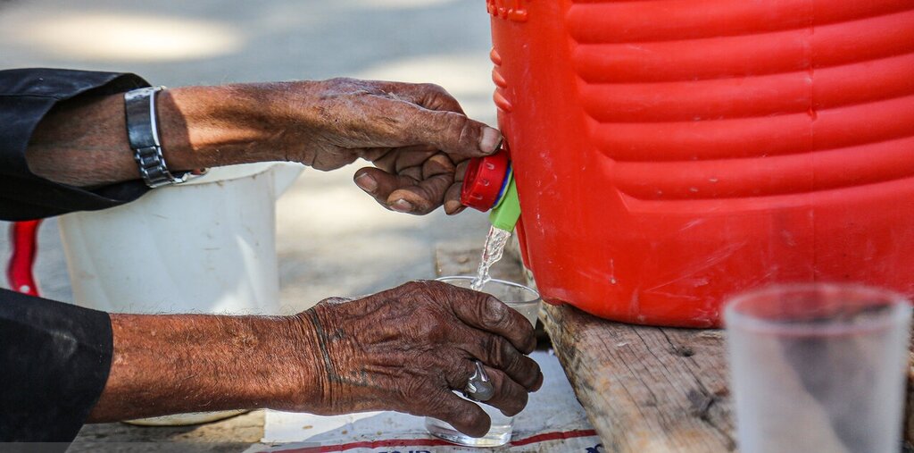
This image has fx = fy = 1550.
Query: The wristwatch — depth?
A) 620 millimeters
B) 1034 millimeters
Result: B
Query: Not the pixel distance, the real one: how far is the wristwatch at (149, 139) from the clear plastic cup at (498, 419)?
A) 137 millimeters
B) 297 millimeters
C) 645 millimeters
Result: B
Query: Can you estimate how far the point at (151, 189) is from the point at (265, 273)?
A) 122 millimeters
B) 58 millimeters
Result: A
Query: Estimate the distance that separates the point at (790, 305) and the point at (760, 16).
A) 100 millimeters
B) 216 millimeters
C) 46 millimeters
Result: B
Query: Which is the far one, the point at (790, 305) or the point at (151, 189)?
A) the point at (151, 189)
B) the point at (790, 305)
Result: A
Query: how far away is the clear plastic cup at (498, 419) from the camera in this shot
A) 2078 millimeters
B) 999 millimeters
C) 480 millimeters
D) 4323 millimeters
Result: B
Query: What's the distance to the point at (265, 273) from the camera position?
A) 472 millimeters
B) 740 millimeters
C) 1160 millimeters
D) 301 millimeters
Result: C
